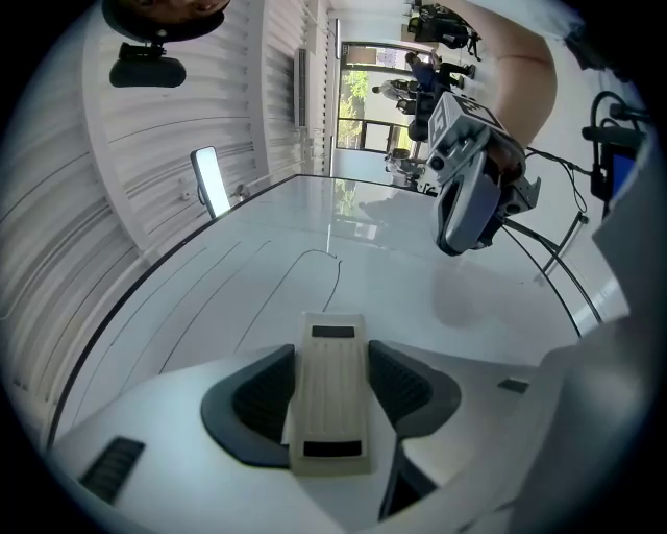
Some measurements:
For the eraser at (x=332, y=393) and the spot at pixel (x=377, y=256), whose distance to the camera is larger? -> spot at pixel (x=377, y=256)
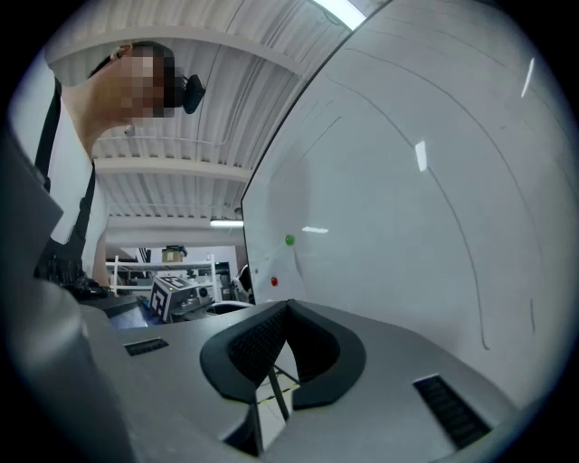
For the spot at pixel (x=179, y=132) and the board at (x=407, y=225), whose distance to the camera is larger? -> spot at pixel (x=179, y=132)
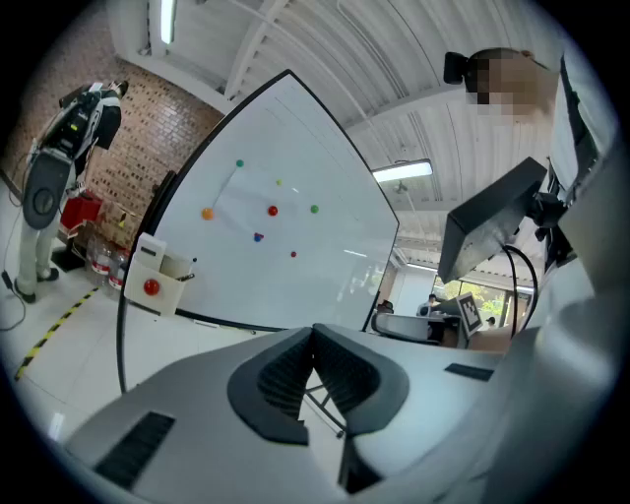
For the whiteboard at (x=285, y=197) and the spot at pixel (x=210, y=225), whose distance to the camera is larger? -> whiteboard at (x=285, y=197)
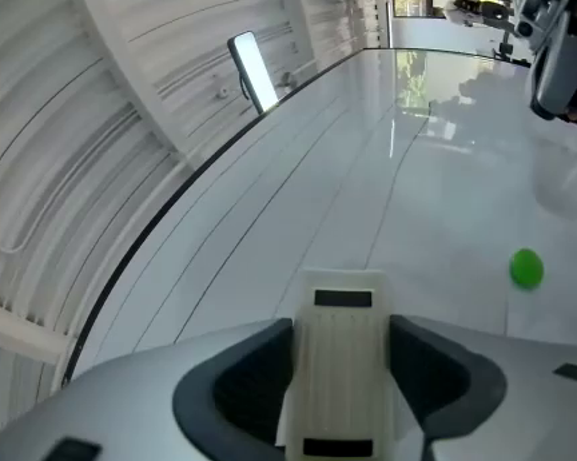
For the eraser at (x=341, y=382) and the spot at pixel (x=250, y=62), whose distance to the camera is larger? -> spot at pixel (x=250, y=62)
